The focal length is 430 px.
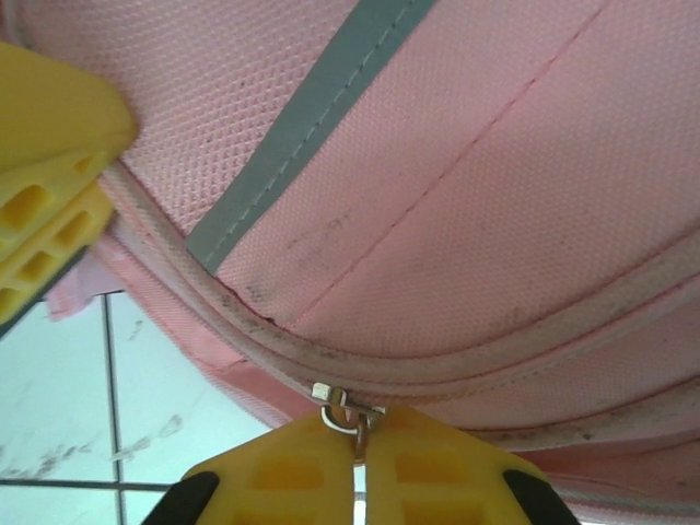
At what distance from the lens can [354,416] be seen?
82 mm

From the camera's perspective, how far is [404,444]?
0.07 meters

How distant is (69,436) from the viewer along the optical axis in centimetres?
22.7

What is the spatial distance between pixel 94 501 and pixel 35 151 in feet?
0.71

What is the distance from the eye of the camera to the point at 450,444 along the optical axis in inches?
2.79

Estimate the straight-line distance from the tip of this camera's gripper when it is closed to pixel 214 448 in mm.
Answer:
136

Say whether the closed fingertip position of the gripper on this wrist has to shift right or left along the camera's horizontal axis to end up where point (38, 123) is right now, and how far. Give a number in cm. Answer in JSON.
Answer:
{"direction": "left", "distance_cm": 6.0}

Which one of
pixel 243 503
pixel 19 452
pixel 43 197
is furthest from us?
pixel 19 452

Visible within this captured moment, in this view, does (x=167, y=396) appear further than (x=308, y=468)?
Yes

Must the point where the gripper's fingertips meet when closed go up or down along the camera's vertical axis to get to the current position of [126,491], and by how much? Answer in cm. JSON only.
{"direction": "down", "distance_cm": 7.9}

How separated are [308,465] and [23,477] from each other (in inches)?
9.98

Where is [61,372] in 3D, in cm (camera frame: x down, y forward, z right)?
(5.7, 23.1, -15.5)

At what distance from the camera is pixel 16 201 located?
8.4 centimetres

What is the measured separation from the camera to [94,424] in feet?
0.73

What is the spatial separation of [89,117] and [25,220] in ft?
0.08

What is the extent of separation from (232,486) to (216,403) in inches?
6.05

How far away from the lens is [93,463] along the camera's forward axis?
222 mm

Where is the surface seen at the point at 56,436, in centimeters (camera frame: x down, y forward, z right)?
(9.1, 23.0, -15.8)

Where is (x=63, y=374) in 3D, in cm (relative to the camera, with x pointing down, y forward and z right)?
(5.8, 23.0, -15.4)

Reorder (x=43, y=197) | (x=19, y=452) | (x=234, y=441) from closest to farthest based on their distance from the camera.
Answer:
1. (x=43, y=197)
2. (x=234, y=441)
3. (x=19, y=452)

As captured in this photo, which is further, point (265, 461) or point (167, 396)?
point (167, 396)

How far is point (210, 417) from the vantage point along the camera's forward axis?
20.4 centimetres

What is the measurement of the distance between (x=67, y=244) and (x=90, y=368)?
0.15 metres

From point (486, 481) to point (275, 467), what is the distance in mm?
33

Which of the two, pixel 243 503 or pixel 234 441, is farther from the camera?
pixel 234 441

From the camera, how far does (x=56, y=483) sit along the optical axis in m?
0.23

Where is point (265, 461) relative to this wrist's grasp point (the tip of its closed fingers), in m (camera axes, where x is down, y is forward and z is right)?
(-0.003, -0.024, -0.016)
